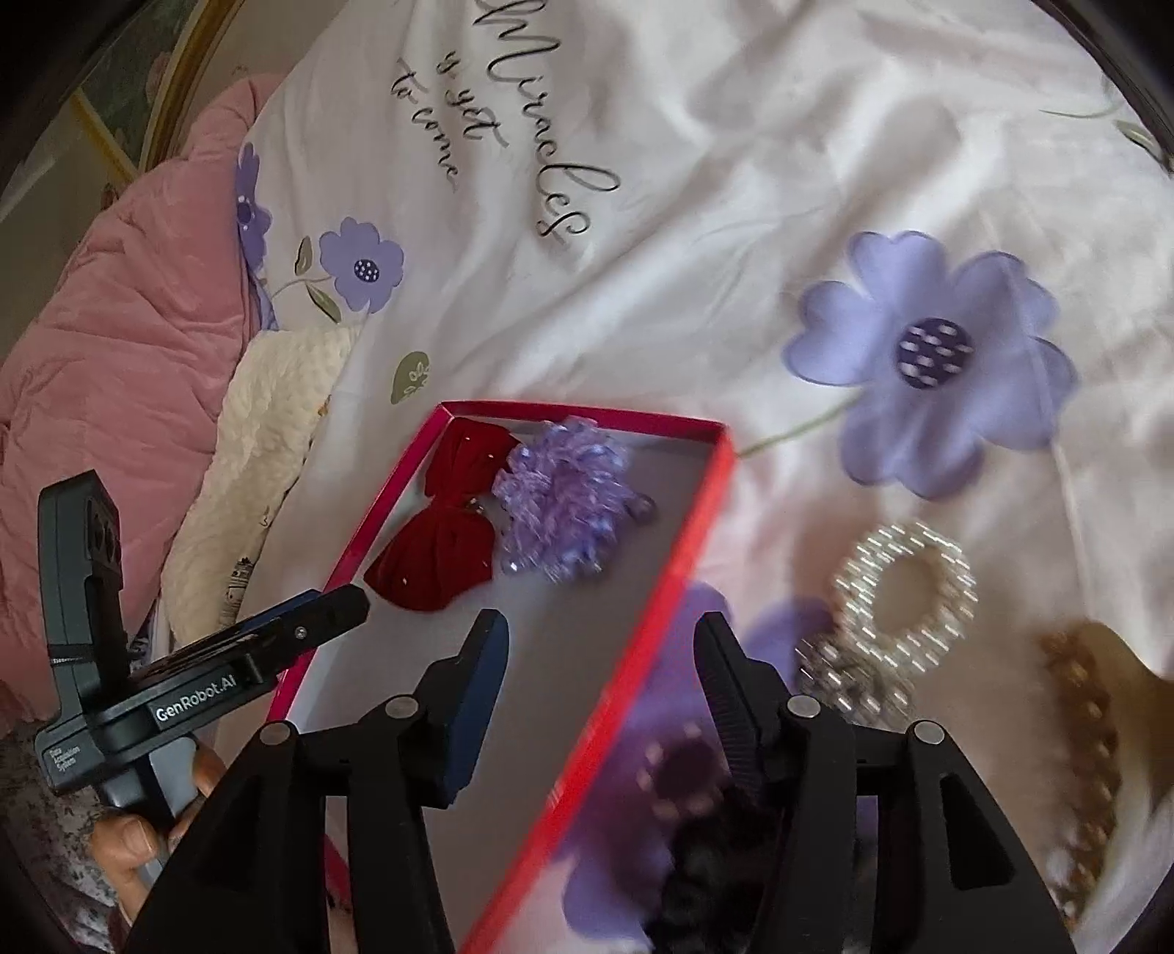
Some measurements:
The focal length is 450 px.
**Question:** Cutting a taut straight cable from the camera to each object, which object, the silver beaded scrunchie near (x=910, y=588) or the red velvet bow, gets the longer cable? Format: JSON
**Answer:** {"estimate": "the red velvet bow"}

**Question:** Under the convention that brightness falls off with distance from the lens in a depth image, which object shows up more brightly, the red velvet bow or the silver beaded scrunchie near (x=910, y=588)? Format: JSON
**Answer:** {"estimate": "the silver beaded scrunchie"}

**Question:** If the purple beaded scrunchie near (x=566, y=500) were shoved sideways into the silver beaded scrunchie near (x=910, y=588), which side of the purple beaded scrunchie near (x=566, y=500) would take the hit, left or right, as the camera sees it? Format: JSON
**Answer:** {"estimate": "right"}

**Question:** If this photo were flipped top-to-bottom, would the red velvet bow be to the left or right of the silver beaded scrunchie near (x=910, y=588)? Format: JSON
**Answer:** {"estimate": "left"}

